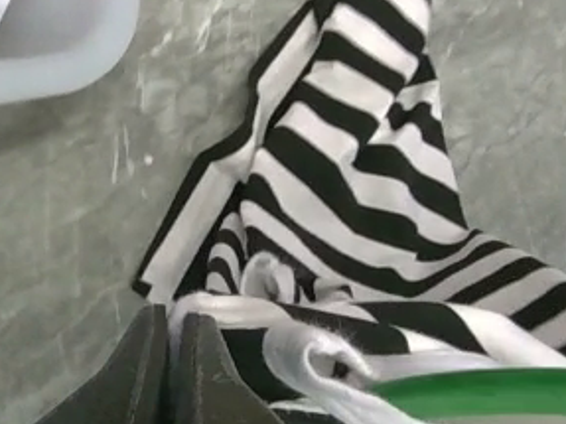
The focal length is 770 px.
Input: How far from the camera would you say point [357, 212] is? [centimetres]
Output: Point [357, 212] sits about 43.3 centimetres away.
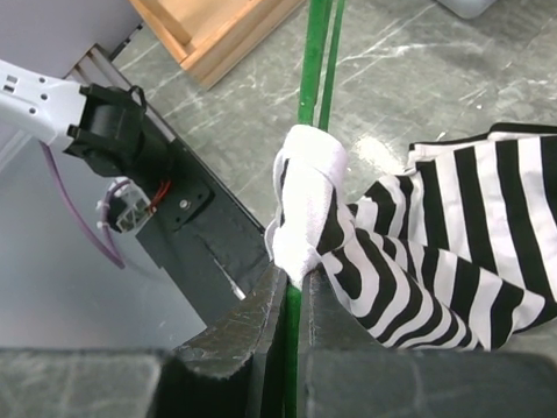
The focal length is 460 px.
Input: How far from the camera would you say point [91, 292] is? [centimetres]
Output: Point [91, 292] sits about 61.3 centimetres away.
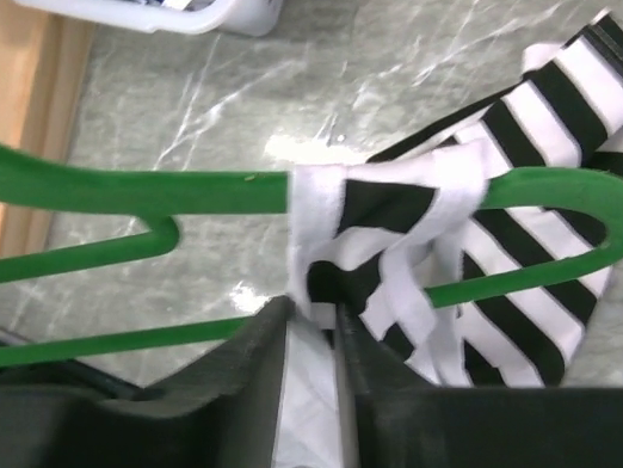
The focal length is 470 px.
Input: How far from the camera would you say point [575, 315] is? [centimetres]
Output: Point [575, 315] sits about 29.0 centimetres away.
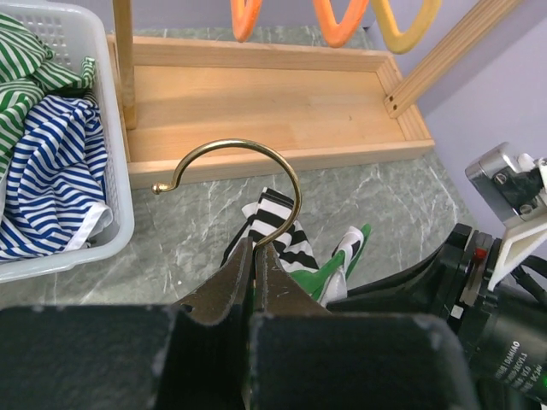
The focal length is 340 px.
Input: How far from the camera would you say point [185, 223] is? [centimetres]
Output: Point [185, 223] sits about 48.4 centimetres away.
